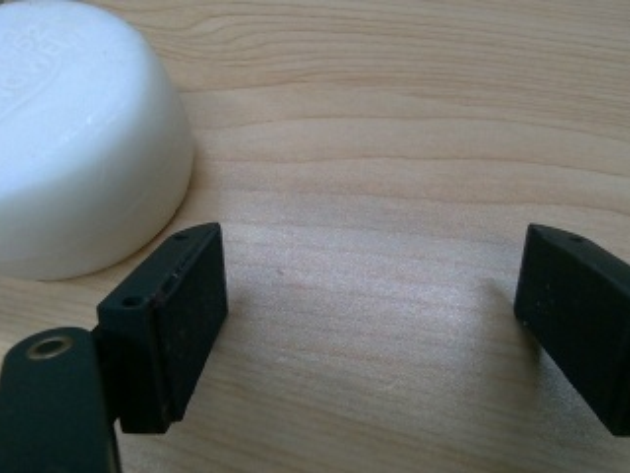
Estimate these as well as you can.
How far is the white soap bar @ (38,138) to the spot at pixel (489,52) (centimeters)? 13.7cm
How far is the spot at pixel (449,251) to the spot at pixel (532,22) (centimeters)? 10.3cm
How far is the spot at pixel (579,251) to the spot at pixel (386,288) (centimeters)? 4.5cm
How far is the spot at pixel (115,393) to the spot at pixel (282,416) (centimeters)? 4.1cm
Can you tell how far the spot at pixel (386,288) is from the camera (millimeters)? 107mm
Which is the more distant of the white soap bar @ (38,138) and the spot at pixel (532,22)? the spot at pixel (532,22)
